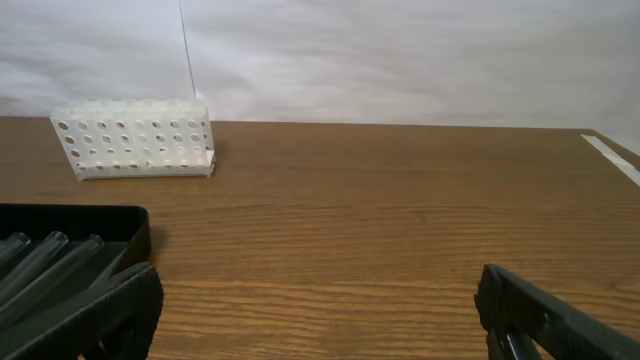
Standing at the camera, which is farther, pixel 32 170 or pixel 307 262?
pixel 32 170

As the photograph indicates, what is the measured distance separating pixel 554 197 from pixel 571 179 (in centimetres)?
7.4

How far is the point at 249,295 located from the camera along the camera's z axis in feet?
0.962

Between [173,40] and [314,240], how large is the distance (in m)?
0.428

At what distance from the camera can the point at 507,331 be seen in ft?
0.267

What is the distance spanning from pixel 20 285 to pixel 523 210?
1.770ft

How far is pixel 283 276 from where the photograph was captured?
313 mm

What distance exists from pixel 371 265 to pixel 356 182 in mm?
152

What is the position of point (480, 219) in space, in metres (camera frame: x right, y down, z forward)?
(0.194, 0.044, 0.395)

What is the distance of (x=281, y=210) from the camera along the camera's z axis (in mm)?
398

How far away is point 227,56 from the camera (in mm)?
560

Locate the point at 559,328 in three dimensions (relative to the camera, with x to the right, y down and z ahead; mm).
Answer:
(47, 29, 64)

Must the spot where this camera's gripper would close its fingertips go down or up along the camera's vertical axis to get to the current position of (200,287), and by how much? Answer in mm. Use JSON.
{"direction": "down", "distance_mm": 67}

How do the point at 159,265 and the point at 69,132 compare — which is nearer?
the point at 159,265

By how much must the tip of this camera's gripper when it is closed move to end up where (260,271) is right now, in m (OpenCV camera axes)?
(-0.059, 0.056, 0.219)

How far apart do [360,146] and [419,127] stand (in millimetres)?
148

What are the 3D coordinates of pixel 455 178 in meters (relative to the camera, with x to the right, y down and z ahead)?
(0.196, -0.007, 0.473)

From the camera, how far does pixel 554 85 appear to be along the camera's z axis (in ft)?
1.962

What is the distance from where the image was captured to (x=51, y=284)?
0.954 ft

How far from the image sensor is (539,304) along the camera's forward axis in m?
0.070

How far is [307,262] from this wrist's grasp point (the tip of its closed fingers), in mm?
237

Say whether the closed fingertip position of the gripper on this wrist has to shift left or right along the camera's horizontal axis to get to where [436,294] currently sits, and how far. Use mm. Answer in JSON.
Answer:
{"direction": "right", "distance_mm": 107}

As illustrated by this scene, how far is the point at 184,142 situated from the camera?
16.99 inches

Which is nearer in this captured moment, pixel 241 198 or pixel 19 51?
pixel 241 198

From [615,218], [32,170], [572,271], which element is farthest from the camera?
[32,170]

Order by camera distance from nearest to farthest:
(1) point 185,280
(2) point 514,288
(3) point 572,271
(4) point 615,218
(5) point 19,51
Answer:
1. (2) point 514,288
2. (1) point 185,280
3. (3) point 572,271
4. (4) point 615,218
5. (5) point 19,51

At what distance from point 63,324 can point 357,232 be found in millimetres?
321
